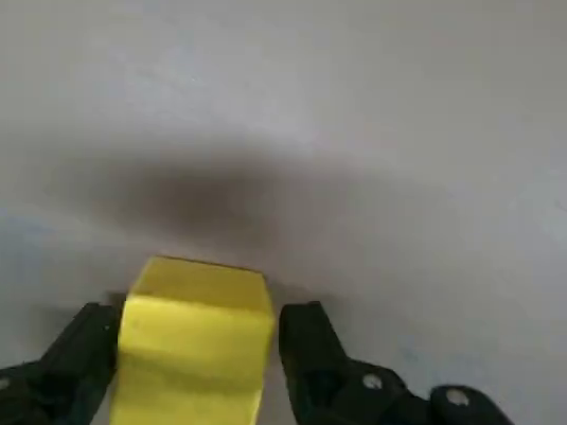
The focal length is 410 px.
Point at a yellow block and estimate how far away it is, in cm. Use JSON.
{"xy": [198, 320], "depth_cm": 12.9}
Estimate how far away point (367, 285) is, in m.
0.181
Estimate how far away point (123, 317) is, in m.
0.128
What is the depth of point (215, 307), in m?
0.130
